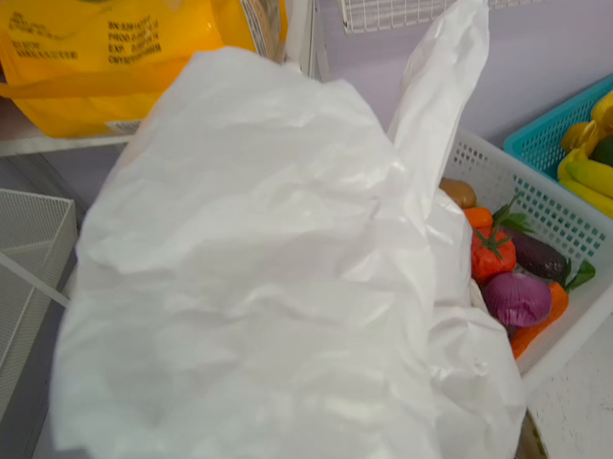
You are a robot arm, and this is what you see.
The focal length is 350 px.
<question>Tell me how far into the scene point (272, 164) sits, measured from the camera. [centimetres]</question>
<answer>That's 7.7 centimetres.</answer>
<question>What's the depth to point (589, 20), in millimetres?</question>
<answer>The camera is 489 millimetres from point (589, 20).</answer>
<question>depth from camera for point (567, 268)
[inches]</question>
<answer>Its depth is about 16.3 inches.</answer>
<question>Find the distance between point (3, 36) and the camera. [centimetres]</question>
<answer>The depth is 20.6 centimetres.</answer>
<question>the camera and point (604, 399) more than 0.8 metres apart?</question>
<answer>No</answer>
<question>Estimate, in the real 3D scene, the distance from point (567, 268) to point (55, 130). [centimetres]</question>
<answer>About 53.0 centimetres.</answer>
